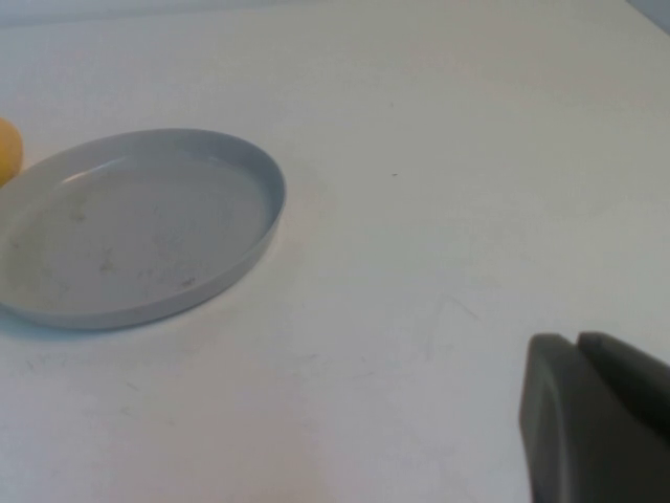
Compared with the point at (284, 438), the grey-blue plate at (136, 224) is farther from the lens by 12 centimetres.
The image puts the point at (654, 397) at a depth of 9 centimetres.
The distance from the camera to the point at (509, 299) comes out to 34 centimetres.
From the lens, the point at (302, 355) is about 31 centimetres away.
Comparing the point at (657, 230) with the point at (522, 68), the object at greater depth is the point at (522, 68).
